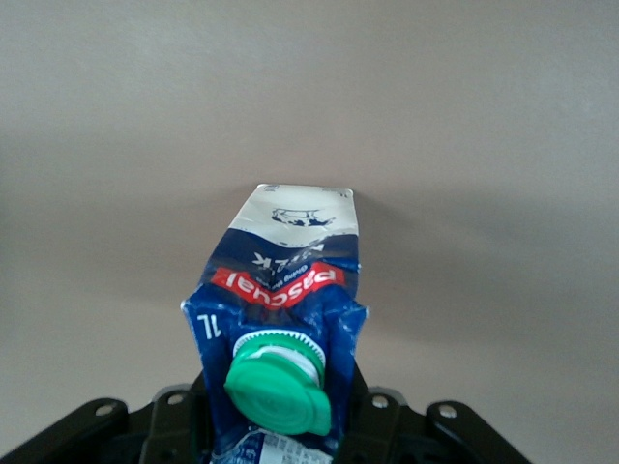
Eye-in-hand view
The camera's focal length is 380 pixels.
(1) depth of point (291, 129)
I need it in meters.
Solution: Estimated at 0.284 m.
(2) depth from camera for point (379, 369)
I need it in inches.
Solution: I'd say 13.4 in.
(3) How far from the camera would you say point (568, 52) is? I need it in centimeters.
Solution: About 25.6 cm from the camera.
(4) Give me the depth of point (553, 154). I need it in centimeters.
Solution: Approximately 27.6 cm.
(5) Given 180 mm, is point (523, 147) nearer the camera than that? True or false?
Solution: False.
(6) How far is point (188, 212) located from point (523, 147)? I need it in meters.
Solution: Approximately 0.266 m.
